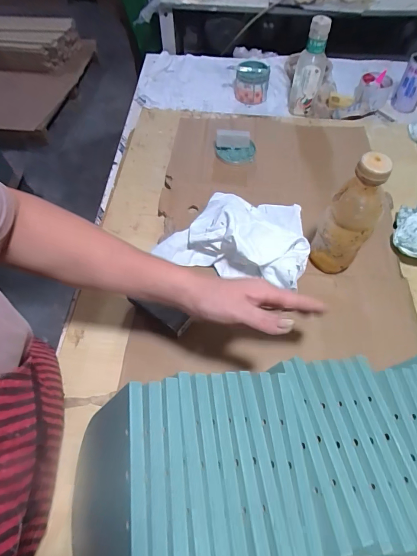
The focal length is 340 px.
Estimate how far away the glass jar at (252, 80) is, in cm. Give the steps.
Opposite edges: (252, 60), (252, 105)
Actual span ~ 11.6 cm
Span in the image = 105 - 60 = 45 px
Depth = focal length * actual span / span in the image = 340 * 11.6 / 45 = 87.6 cm
